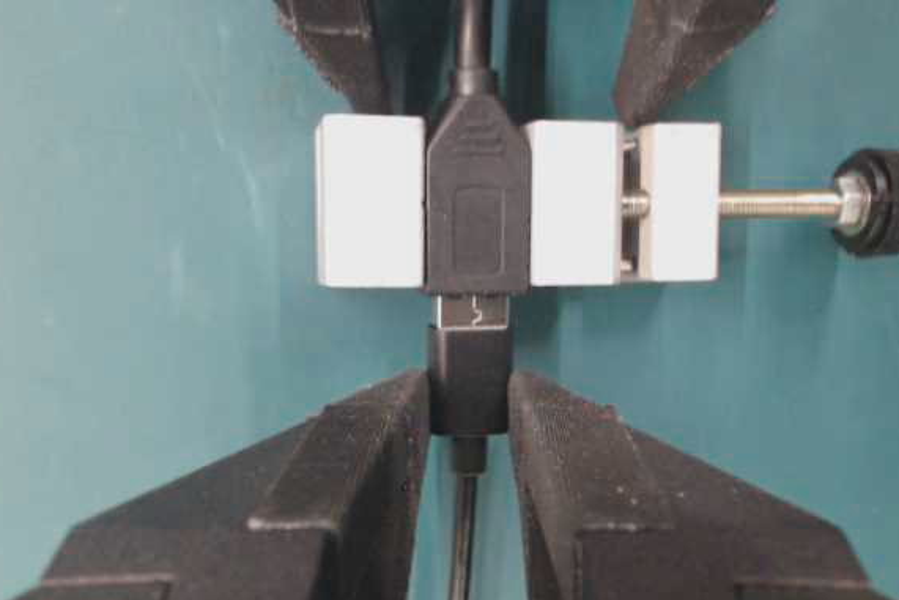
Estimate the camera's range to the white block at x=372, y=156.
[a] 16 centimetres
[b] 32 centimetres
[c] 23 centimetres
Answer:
[a]
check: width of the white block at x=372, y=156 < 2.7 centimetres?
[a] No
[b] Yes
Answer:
[b]
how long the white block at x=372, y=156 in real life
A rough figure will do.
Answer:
3 centimetres.
